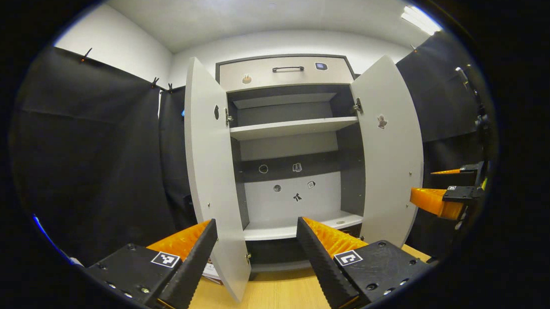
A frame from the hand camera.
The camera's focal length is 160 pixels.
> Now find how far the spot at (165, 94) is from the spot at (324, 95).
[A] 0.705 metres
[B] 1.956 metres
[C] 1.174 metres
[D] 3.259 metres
C
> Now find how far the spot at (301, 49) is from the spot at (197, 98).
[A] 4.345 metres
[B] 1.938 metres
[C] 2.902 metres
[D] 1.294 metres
B
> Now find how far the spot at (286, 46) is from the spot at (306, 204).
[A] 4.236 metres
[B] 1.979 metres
B
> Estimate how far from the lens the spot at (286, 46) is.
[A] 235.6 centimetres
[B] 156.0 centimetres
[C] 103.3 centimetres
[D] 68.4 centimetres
B
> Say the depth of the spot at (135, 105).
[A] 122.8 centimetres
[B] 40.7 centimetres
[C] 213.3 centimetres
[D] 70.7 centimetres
D
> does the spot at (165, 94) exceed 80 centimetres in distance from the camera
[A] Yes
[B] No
A
